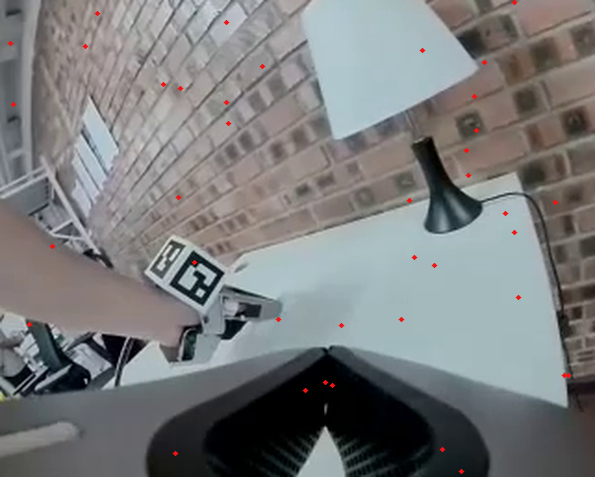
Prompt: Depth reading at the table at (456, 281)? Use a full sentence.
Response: The camera sees the table at (456, 281) at a depth of 11.2 in.

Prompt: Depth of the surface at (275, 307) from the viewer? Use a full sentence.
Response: The range from the camera to the surface at (275, 307) is 17.2 in.

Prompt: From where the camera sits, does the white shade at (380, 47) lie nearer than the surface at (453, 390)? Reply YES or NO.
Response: NO

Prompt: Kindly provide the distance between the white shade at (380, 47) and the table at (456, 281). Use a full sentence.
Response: The white shade at (380, 47) and the table at (456, 281) are 10.7 in apart.

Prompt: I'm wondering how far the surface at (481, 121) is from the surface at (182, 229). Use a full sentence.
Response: The surface at (481, 121) lies at a distance from the surface at (182, 229) of about 42.3 in.

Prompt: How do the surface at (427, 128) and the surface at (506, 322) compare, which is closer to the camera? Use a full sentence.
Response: Looking at the surface at (427, 128) and the surface at (506, 322), what sits nearer the lens is the surface at (506, 322).

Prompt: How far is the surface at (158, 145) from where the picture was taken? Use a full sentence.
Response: The camera is separated from the surface at (158, 145) by 35.2 in.

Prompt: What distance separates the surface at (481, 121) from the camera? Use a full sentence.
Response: The surface at (481, 121) lies at roughly 15.0 in from the camera.

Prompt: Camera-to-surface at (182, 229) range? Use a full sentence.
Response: The distance between the lens and the surface at (182, 229) is 43.6 in.

